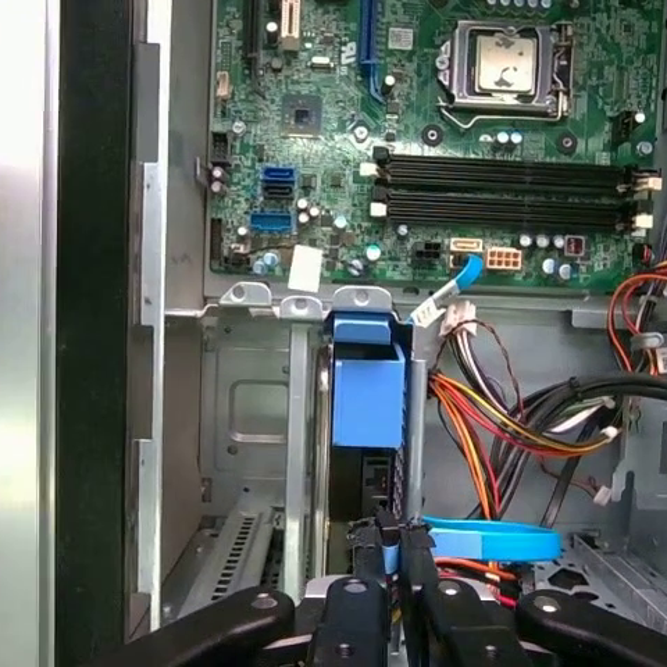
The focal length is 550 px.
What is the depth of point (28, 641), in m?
0.328
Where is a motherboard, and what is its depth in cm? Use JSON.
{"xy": [399, 138], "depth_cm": 30.2}
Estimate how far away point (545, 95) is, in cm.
29.8
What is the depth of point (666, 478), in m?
0.272
